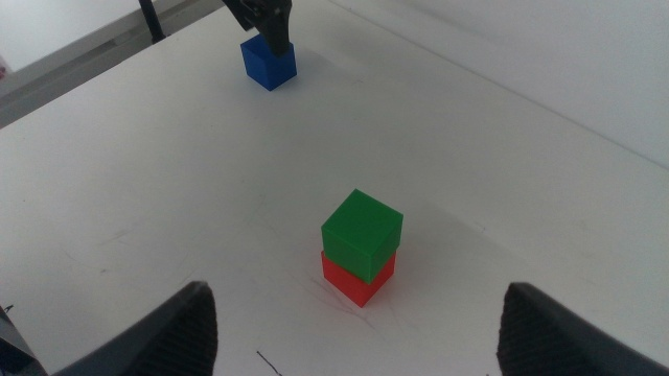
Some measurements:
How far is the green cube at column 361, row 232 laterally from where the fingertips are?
0.5 inches to the right.
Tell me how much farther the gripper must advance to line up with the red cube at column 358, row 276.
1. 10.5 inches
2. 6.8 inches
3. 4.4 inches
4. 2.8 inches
1
